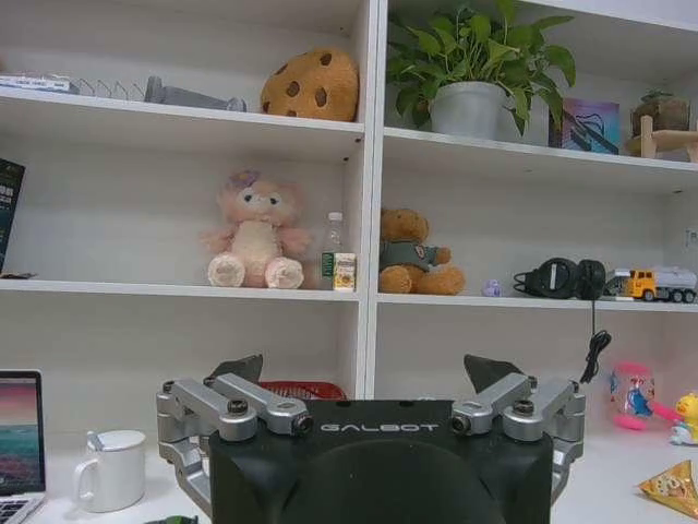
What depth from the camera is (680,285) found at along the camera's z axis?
3.668ft

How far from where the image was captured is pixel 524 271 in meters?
1.199

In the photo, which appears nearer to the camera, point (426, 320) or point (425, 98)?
point (425, 98)

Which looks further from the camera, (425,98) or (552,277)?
(552,277)

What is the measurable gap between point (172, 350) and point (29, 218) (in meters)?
0.443

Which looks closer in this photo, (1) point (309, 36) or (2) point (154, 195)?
(2) point (154, 195)

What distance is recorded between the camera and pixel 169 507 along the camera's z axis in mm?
665

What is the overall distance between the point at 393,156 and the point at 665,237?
36.12 inches

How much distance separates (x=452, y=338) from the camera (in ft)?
3.753

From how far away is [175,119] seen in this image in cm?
82.6

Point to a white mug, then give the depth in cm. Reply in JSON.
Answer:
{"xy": [115, 469], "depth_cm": 64.7}

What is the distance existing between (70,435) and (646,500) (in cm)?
117.6

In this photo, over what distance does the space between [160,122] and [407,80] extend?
1.946 ft

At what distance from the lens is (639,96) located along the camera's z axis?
1279mm

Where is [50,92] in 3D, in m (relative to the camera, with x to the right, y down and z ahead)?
(-0.585, -0.346, 0.843)

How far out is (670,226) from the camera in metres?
1.271

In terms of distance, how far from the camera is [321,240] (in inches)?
42.73

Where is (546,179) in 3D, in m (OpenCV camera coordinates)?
(0.557, -0.236, 1.163)
